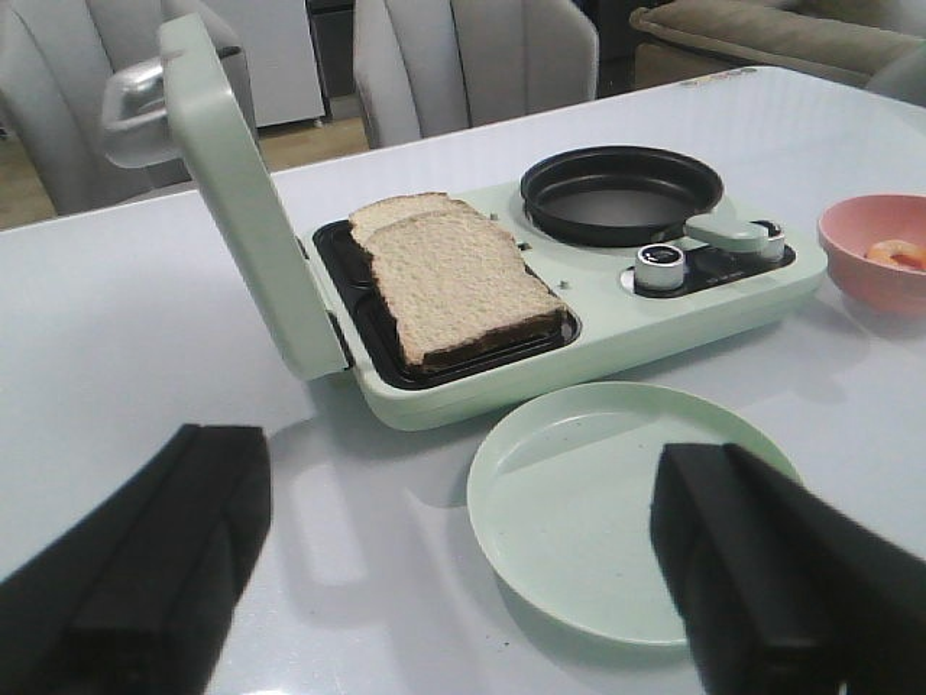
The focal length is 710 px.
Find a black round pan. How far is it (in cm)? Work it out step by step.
Location: (596, 196)
Opposite edges: (523, 196), (719, 196)
Size in pixels = 719 − 523 = 196 px
Actual size ≈ 15.8 cm
Distance = focal length × actual size ÷ size in pixels = 710 × 15.8 ÷ 196 = 57.2 cm
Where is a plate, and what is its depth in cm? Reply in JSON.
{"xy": [560, 481], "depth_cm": 42.2}
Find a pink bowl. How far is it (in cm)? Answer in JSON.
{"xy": [857, 223], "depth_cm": 58.3}
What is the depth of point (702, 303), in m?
0.474
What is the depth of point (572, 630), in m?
0.339
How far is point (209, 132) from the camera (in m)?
0.306
